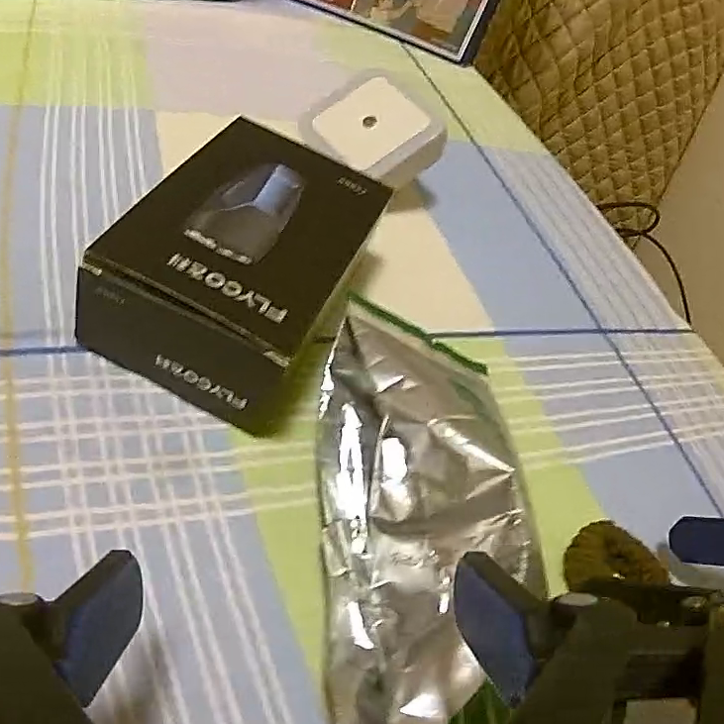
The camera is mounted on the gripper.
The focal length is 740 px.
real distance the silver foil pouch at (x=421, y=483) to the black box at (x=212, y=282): 9.4 centimetres
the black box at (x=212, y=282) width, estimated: 7.8 centimetres
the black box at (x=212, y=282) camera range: 24.3 centimetres
